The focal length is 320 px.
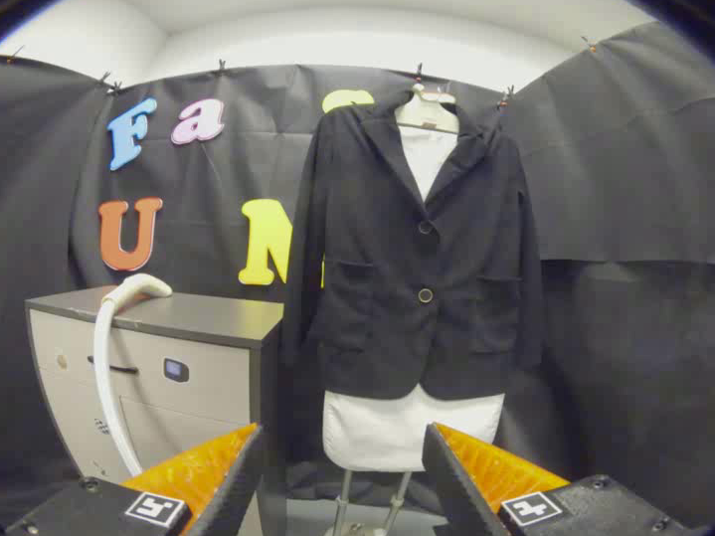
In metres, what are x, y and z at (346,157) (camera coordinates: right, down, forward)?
(-0.018, -0.224, 0.533)

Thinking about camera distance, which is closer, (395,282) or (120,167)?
(395,282)

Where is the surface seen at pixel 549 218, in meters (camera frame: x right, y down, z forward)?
(0.546, -0.181, 0.790)

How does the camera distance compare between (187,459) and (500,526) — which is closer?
(500,526)

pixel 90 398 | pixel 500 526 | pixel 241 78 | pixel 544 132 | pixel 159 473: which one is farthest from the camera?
pixel 241 78

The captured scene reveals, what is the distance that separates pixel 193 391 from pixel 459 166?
61.5 centimetres

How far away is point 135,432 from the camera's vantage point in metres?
0.391

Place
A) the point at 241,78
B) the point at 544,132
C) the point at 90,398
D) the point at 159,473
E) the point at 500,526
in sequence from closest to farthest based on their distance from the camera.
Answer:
the point at 500,526, the point at 159,473, the point at 90,398, the point at 544,132, the point at 241,78

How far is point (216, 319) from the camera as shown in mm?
486

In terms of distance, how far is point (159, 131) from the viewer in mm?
900

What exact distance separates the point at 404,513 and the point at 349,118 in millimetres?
1474

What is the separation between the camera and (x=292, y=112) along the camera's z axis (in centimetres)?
97.2

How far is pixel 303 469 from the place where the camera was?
0.934m

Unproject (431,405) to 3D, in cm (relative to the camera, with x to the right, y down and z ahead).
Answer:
(12.7, 26.2, 48.4)

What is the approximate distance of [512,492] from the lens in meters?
0.072

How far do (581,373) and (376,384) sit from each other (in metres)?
0.564

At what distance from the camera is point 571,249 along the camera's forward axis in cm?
69.4

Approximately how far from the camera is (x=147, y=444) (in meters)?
0.398

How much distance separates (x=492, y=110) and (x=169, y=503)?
150.4 centimetres

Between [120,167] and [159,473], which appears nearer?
[159,473]

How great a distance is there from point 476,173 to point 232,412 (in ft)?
2.041

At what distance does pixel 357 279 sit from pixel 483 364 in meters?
0.270

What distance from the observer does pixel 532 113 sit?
859 mm
